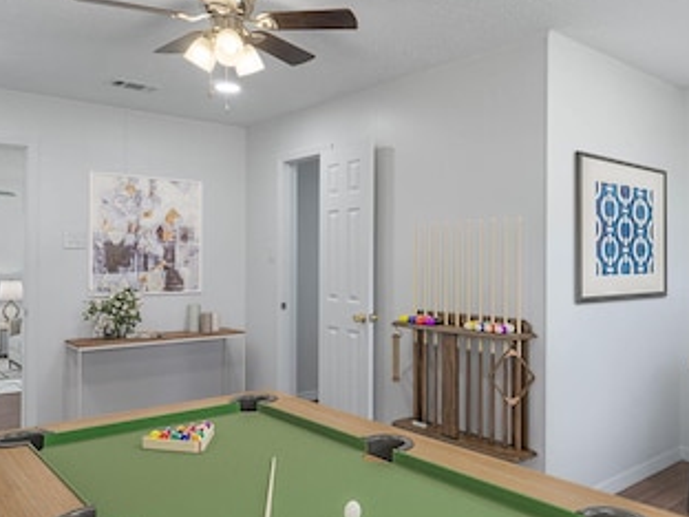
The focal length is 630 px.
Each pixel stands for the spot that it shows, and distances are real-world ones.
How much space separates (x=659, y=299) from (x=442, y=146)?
1635 millimetres

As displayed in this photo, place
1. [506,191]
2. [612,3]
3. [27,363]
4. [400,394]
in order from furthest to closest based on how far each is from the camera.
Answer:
[27,363]
[400,394]
[506,191]
[612,3]

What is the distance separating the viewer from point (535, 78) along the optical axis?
3.06 meters

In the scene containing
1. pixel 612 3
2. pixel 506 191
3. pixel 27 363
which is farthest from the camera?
pixel 27 363

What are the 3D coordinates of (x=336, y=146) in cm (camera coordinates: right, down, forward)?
(-2, -77, 436)

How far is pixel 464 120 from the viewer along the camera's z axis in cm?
349

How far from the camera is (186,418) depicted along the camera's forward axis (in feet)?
7.78

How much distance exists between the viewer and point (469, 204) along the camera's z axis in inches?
136

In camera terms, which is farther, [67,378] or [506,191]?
[67,378]

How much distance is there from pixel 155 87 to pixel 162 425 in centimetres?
279

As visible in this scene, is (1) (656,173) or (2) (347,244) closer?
(1) (656,173)

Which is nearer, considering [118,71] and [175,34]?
[175,34]

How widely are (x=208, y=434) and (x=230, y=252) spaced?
3.55 metres

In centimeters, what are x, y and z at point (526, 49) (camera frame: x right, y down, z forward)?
(95, -108, 312)

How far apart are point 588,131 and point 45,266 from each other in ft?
12.4

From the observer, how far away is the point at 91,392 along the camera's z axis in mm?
4889

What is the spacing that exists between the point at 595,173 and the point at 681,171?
1038 mm

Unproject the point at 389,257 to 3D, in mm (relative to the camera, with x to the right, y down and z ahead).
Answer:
(320, -8, 4064)

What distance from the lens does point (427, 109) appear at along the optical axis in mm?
3752

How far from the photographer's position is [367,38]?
3.29 metres

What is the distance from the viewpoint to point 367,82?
4141 millimetres

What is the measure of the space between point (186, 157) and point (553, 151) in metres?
3.27

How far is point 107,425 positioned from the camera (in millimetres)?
2247
